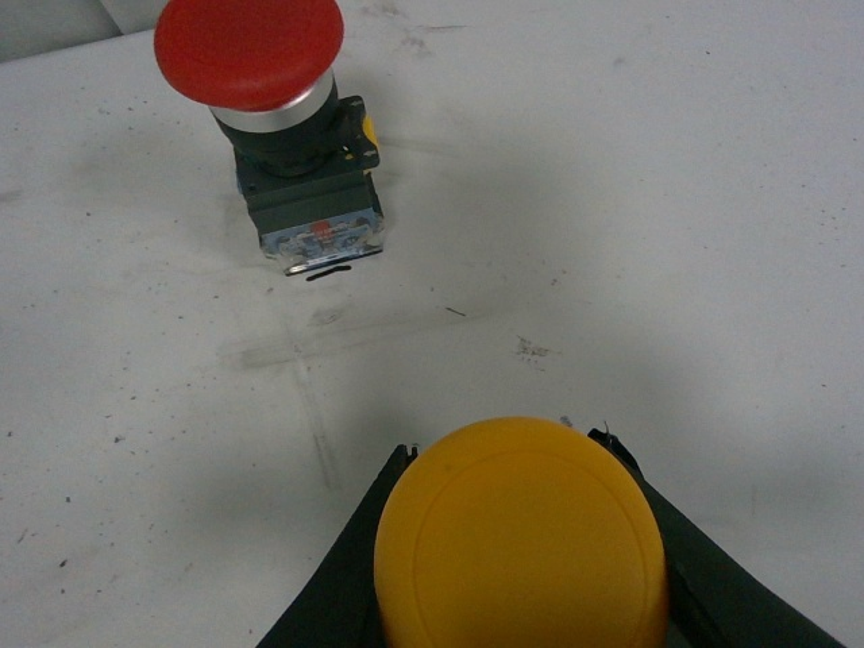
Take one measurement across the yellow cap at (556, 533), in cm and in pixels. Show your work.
Real span ≈ 3.7 cm
Edges: (378, 533), (658, 533)
Span in pixels = 658 - 378 = 280 px
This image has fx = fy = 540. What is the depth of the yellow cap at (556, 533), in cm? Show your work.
Distance from the camera = focal length × real span / span in pixels = 540 × 3.7 / 280 = 7.1 cm
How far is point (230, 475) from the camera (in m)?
0.146
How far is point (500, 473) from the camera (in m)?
0.070
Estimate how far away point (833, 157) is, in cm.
18.1
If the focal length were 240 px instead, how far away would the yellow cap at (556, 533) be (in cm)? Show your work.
Distance from the camera = focal length × real span / span in pixels = 240 × 3.7 / 280 = 3.2 cm
